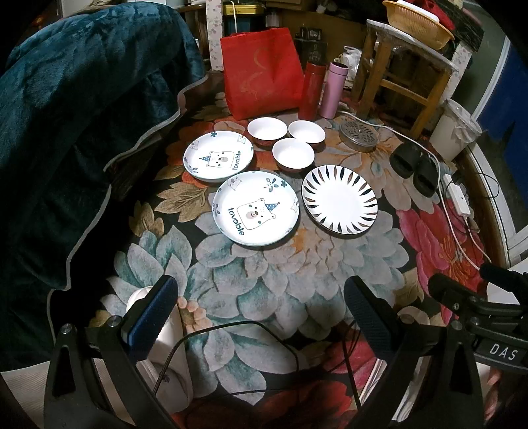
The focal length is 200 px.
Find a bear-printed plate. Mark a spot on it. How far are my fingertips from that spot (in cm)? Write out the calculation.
Where the fingertips would meet: pixel (262, 272), depth ~ 13.1 cm
Bear-printed plate: pixel (255, 206), depth ~ 46.0 cm
Forward = object depth - fingertip depth = 46.0 - 13.1 = 32.9 cm
Right of the fingertips ~ -1.5 cm
Down from the fingertips ~ -6.5 cm
Straight-line distance = sqrt(forward**2 + right**2 + down**2) = sqrt(32.9**2 + (-1.5)**2 + (-6.5)**2) = 33.6 cm
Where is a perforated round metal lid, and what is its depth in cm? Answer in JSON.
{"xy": [358, 136], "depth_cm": 57.2}
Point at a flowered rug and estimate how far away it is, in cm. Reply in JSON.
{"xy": [288, 286], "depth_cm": 38.3}
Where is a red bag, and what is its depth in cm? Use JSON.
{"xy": [263, 70], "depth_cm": 47.4}
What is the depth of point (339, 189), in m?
0.500
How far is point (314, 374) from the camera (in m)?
0.298
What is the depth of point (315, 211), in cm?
45.9
